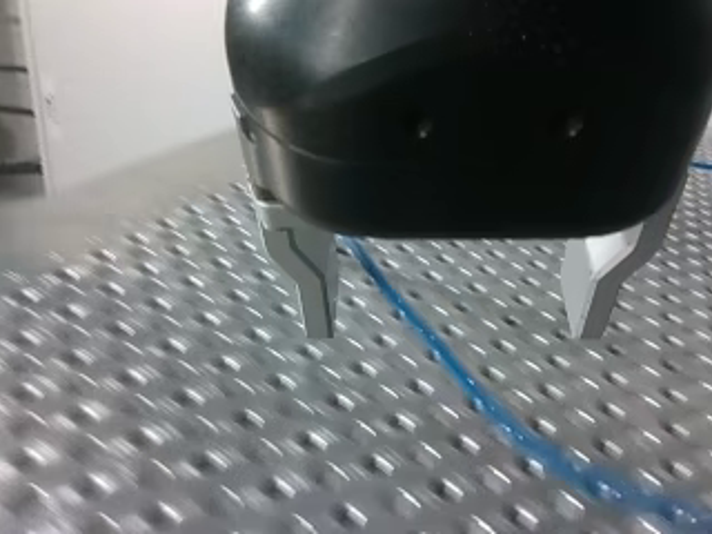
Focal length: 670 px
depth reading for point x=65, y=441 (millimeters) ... 185
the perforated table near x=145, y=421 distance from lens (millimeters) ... 194
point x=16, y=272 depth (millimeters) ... 262
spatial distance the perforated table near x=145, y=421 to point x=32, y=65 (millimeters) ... 1598
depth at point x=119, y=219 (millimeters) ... 313
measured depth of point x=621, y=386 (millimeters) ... 230
